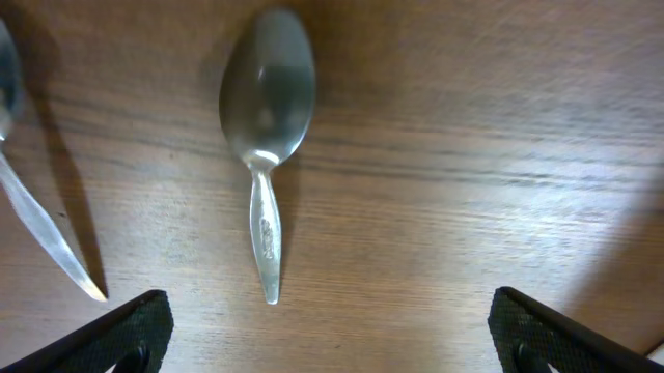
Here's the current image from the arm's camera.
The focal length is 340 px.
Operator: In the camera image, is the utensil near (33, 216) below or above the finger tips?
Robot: Above.
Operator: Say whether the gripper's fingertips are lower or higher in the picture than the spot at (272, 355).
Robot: Higher.
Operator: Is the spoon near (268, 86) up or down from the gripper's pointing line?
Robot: Up.
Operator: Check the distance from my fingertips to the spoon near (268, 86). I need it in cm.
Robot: 6.4 cm.
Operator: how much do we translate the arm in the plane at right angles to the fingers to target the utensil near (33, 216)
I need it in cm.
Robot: 10.9 cm left, 0.9 cm up.
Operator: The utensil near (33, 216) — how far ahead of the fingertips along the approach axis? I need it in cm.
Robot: 3.4 cm.
